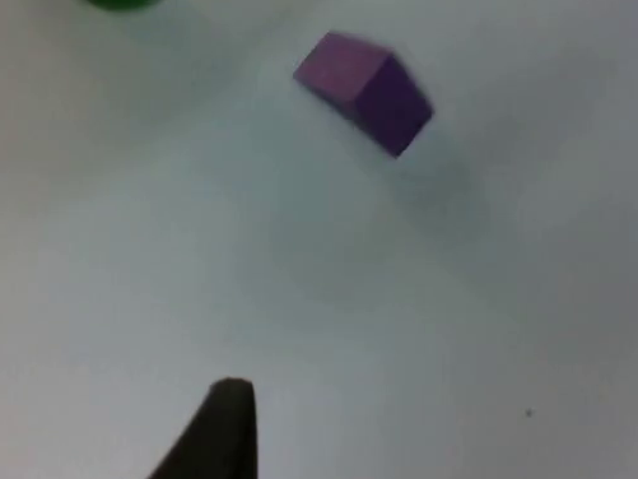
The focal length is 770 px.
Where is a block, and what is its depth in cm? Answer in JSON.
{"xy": [357, 74], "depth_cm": 31.4}
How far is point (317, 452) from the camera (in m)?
0.323
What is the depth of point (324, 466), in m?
0.322
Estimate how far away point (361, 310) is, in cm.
32.9
